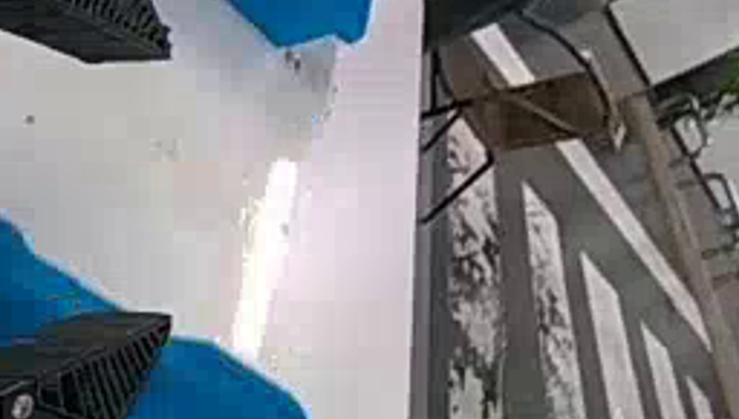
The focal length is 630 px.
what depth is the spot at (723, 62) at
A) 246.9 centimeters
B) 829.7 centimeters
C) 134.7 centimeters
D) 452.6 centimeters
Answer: B)
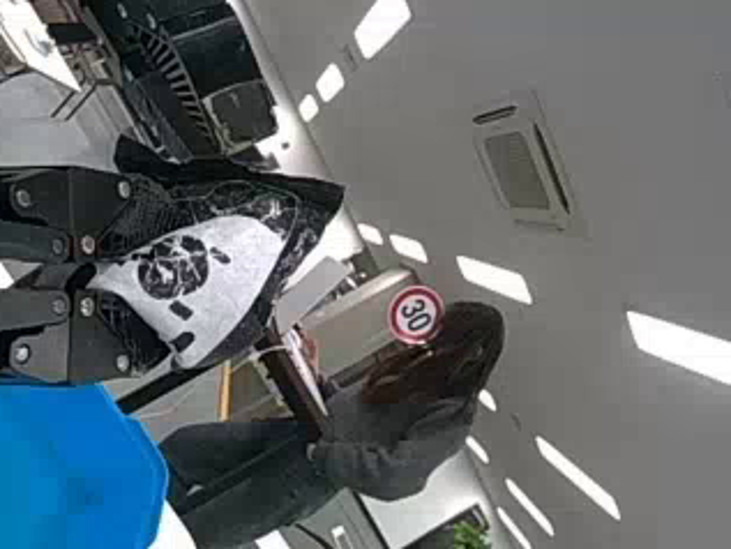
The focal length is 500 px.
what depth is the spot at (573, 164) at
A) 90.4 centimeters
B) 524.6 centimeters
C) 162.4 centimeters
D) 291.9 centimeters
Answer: D)
